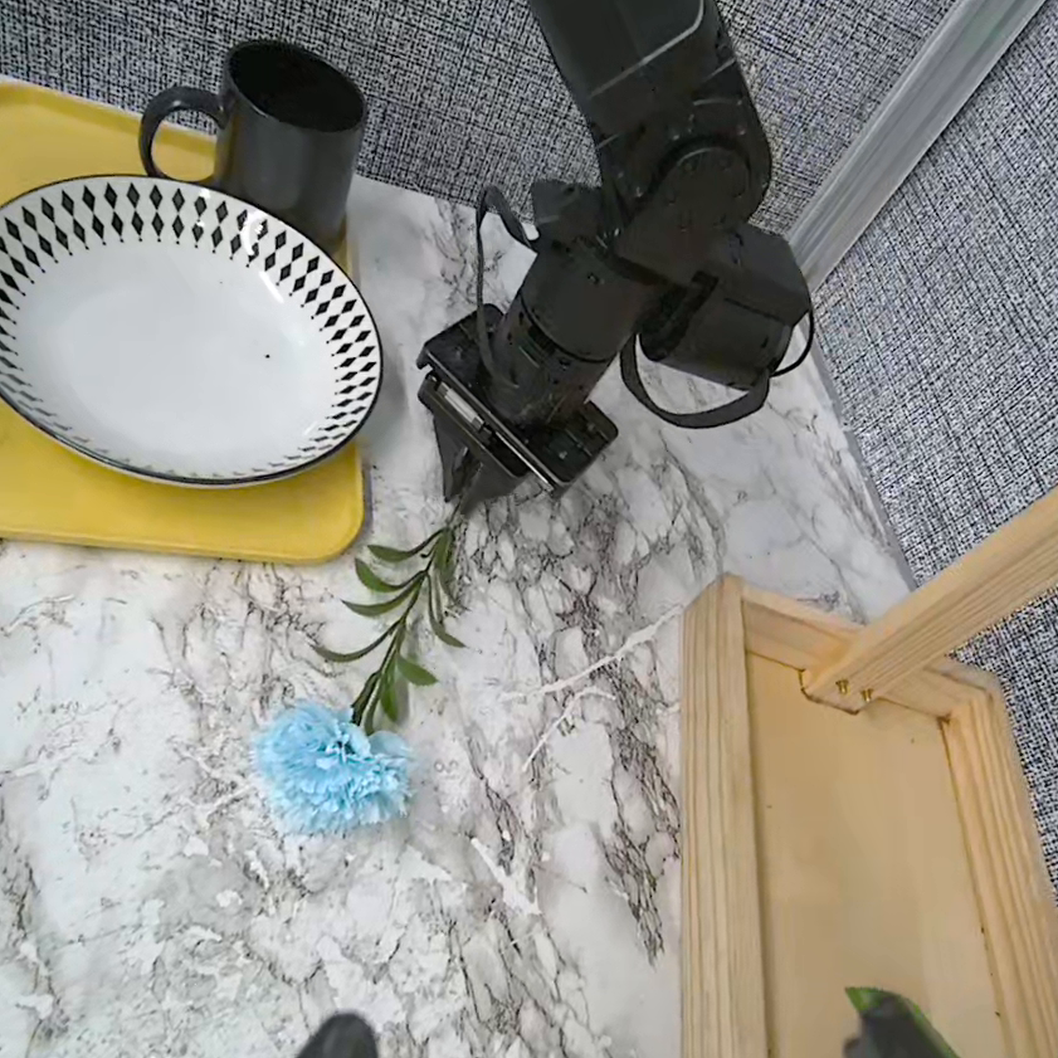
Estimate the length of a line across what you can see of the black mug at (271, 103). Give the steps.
Physical size ≈ 9.8 cm
Edges: (233, 194), (296, 46)
Apparent size = √((296 - 233)² + (194 - 46)²) = 161 px
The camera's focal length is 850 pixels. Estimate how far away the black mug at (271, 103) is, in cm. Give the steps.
Depth = focal length · physical size / apparent size = 850 · 9.8 / 161 = 51.7 cm
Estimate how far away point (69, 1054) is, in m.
0.321
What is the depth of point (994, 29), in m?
0.706
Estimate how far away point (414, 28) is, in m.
0.646
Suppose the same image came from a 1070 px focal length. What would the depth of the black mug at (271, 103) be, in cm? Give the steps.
Depth = focal length · physical size / apparent size = 1070 · 9.8 / 161 = 65.1 cm
